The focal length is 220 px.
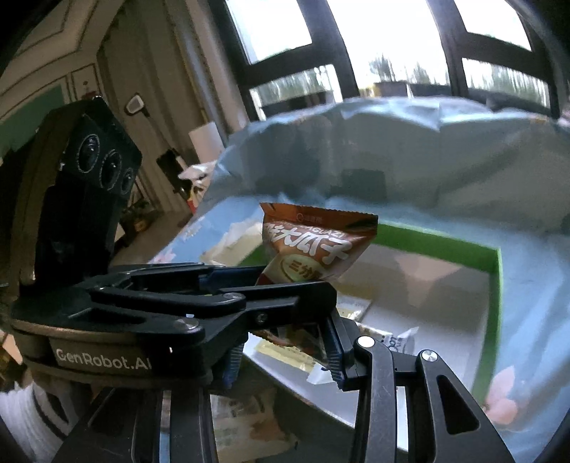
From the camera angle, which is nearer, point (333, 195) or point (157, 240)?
point (333, 195)

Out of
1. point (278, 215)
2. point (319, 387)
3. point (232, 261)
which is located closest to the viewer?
point (278, 215)

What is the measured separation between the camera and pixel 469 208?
28.3cm

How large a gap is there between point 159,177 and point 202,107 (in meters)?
0.998

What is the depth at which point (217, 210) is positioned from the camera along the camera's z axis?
23.27 inches

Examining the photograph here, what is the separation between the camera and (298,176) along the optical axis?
533 millimetres

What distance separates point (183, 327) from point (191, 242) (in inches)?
18.57

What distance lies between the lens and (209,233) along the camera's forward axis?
48.6 centimetres

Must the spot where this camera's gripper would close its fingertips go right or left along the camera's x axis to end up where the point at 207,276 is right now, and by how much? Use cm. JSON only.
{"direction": "left", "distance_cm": 4.9}

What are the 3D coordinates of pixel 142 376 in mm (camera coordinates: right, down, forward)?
(-35, 33, 39)

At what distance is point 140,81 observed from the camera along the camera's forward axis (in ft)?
3.517

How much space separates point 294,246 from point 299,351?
5.42 inches

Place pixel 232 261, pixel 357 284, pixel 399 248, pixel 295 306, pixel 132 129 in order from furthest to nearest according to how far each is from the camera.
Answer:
pixel 132 129 → pixel 232 261 → pixel 357 284 → pixel 399 248 → pixel 295 306

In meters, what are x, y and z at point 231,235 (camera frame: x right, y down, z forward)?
(-0.076, -0.011, 0.316)

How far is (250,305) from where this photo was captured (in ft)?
0.250

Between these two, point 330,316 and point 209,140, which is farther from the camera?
point 209,140

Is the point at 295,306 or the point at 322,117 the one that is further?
the point at 322,117

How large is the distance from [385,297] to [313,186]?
33.3cm

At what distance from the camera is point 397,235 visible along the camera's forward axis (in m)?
0.227

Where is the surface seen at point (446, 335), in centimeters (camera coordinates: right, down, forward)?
(16.5, 9.3, 16.2)

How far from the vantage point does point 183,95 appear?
41.05 inches

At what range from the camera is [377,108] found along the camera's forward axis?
39.5 cm

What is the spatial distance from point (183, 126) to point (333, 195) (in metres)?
1.271

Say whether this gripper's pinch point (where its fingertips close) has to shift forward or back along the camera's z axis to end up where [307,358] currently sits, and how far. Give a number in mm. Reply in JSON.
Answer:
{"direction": "forward", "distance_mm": 56}

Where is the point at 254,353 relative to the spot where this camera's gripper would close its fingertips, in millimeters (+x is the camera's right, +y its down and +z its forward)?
(-32, 84, 89)

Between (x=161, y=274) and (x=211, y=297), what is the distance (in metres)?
0.065

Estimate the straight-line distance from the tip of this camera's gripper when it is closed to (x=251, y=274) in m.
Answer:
0.027
